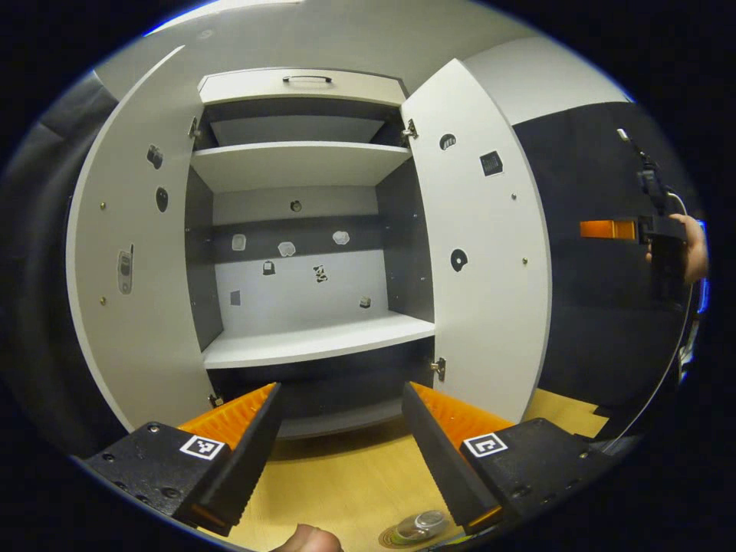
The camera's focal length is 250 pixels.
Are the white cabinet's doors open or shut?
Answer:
Both of the cabinet's doors are open.
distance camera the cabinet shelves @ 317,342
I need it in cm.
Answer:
46.4 centimetres
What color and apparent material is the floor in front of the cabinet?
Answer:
Yellowish, wood-like floor
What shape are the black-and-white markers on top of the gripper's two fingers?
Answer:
The markers are square.
